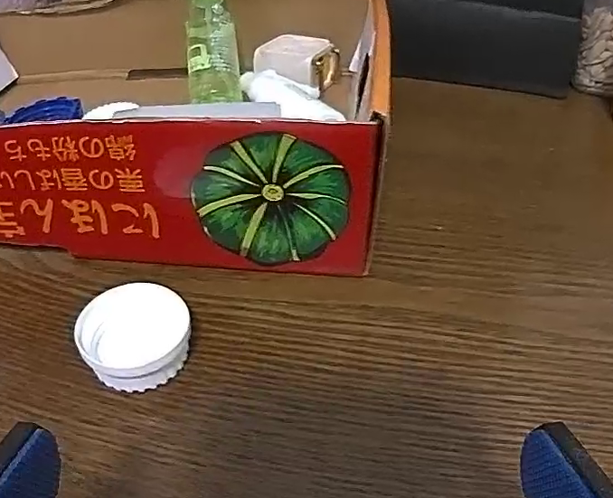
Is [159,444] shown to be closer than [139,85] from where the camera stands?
Yes

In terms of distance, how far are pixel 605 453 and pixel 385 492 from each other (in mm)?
75

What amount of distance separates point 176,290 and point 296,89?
0.14 metres

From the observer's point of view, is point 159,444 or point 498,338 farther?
point 498,338

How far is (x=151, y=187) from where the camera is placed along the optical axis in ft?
0.66

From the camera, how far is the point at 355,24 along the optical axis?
1.196 feet

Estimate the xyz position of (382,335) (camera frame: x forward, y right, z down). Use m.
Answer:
(0.198, 0.028, 0.031)

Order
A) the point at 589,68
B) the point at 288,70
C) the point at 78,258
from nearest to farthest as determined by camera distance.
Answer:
the point at 78,258 → the point at 288,70 → the point at 589,68

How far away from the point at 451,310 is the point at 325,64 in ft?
0.69

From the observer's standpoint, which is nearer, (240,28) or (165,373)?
(165,373)

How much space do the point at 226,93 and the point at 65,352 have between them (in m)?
0.19

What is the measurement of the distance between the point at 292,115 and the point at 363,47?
9.2 cm

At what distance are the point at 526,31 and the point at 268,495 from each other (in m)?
0.35

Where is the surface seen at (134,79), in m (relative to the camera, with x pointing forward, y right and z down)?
(0.400, -0.132, -0.132)

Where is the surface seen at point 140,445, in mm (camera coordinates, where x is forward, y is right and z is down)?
(162, -52, 62)

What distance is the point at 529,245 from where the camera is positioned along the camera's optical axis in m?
0.24

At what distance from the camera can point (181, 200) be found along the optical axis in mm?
204

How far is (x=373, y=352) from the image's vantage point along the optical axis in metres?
0.19

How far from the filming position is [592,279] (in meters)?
0.22

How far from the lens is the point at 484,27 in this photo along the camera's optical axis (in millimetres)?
361

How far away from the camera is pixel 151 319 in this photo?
0.18 meters

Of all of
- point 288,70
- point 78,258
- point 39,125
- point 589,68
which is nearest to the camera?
point 39,125

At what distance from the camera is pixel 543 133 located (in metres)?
0.33
